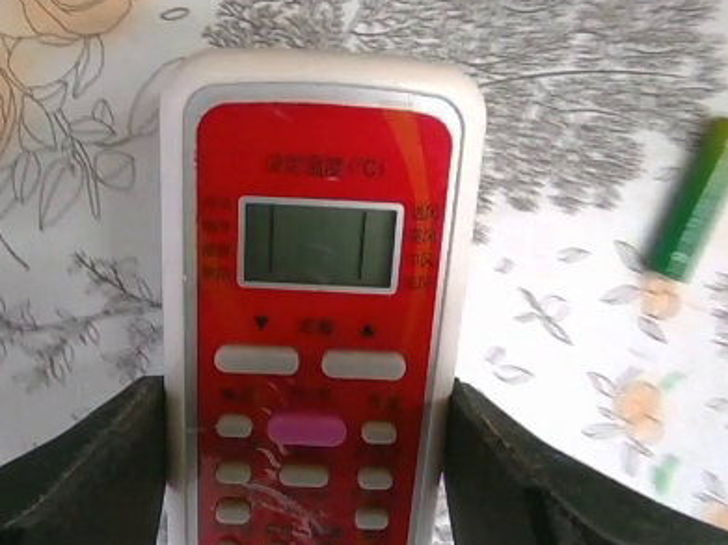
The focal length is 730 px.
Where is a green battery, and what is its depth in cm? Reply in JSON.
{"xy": [727, 142], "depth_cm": 18.4}
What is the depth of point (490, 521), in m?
0.105
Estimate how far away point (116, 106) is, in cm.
16.1
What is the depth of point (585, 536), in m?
0.072
